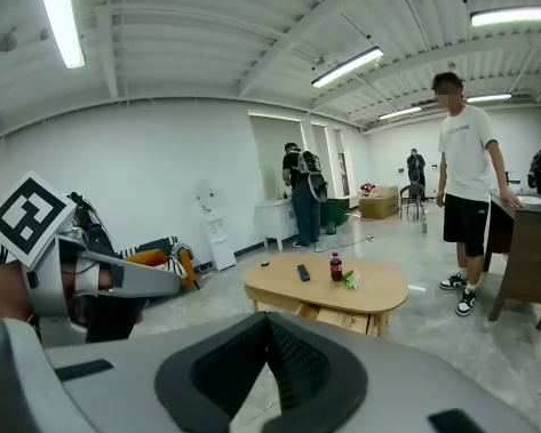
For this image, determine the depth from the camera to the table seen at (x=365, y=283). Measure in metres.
0.76

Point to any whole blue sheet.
No whole blue sheet in this image

